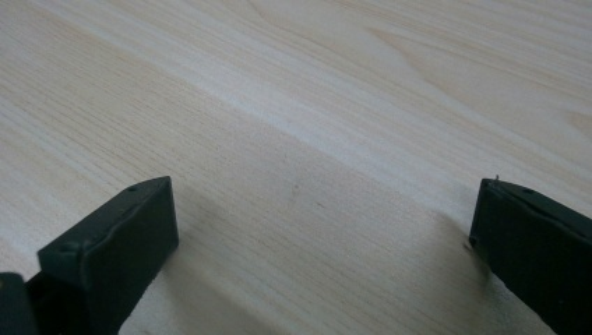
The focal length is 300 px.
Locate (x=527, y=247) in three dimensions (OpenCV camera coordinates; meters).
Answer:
(0.053, 0.018, 0.068)

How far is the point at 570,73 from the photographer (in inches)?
5.30

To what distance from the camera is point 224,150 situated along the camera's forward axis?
0.12 meters

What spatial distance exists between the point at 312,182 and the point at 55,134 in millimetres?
101

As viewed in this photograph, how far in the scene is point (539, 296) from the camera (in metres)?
0.07

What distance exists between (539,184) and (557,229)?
0.06m

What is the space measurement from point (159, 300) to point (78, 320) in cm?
4.0

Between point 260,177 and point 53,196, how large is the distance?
0.237 feet

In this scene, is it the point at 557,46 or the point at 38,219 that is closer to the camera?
the point at 38,219

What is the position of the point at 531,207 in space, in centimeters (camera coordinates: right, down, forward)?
(5.3, 0.9, 6.8)

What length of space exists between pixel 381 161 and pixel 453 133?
0.107 feet

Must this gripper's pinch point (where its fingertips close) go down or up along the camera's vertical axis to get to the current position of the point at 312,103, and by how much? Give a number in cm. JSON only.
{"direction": "up", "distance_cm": 3.3}

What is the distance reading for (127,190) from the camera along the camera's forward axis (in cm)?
7.4

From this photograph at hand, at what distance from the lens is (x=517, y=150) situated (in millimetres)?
117

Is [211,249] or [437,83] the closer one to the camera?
[211,249]

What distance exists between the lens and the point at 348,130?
12.0 centimetres

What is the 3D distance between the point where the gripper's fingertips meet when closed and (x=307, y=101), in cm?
3.7

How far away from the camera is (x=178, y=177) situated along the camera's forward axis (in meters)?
0.11

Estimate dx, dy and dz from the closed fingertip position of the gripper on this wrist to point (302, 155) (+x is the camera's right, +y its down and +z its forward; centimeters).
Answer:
(-0.6, -1.1, 0.2)

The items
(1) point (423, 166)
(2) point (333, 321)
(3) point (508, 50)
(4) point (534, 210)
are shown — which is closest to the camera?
(4) point (534, 210)

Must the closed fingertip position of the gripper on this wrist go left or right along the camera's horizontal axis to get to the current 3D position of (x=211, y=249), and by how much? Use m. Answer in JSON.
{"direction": "left", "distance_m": 0.036}

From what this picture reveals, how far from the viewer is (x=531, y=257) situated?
67 millimetres

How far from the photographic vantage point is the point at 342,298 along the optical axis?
9.2 cm

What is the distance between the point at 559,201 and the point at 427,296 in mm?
62

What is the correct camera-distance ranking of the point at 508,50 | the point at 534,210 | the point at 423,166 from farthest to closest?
1. the point at 508,50
2. the point at 423,166
3. the point at 534,210

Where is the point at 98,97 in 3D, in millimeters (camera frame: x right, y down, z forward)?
(-82, -29, 125)
